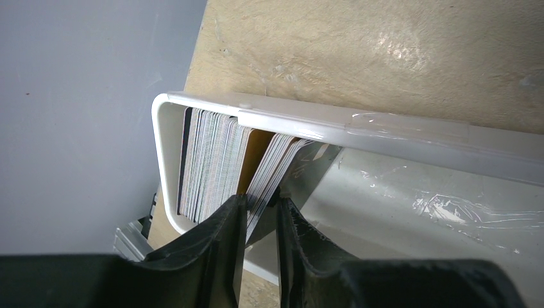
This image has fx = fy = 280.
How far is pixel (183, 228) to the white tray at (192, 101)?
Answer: 9.4 centimeters
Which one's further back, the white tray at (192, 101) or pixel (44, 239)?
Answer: pixel (44, 239)
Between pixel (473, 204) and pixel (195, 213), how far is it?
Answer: 16.3 centimeters
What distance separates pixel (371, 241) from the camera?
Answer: 18.0 centimeters
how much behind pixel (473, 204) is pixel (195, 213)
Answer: 4.1 centimeters
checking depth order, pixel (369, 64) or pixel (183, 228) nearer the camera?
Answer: pixel (369, 64)
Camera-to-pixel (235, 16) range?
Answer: 18.8 centimeters
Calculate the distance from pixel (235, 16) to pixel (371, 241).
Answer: 17.7 centimeters
